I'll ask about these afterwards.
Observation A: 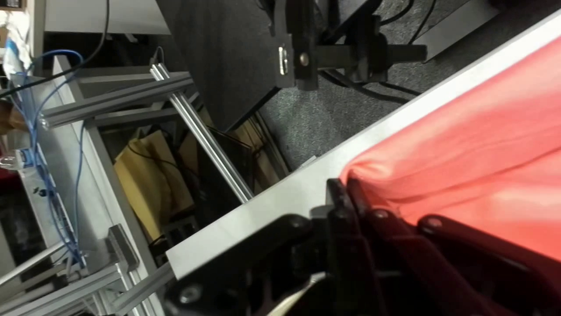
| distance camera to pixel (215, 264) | 10 centimeters |
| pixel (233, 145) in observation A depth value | 145 centimeters |
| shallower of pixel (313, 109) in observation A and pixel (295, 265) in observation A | Pixel (295, 265) in observation A |
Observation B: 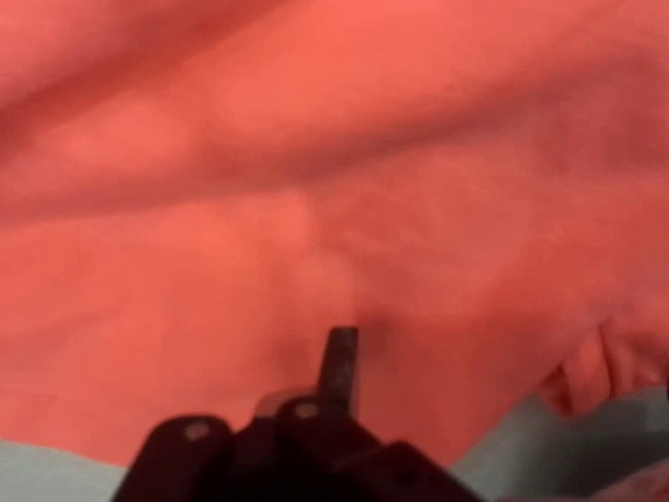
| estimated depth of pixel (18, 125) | 14 centimeters |
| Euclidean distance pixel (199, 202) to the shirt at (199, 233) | 1 centimeter |
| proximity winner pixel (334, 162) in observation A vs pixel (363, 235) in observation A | Pixel (363, 235) in observation A |
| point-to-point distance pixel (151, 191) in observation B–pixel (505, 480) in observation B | 14 centimeters |
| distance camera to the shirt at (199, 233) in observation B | 17 centimeters |
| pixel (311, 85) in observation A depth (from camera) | 26 centimeters |
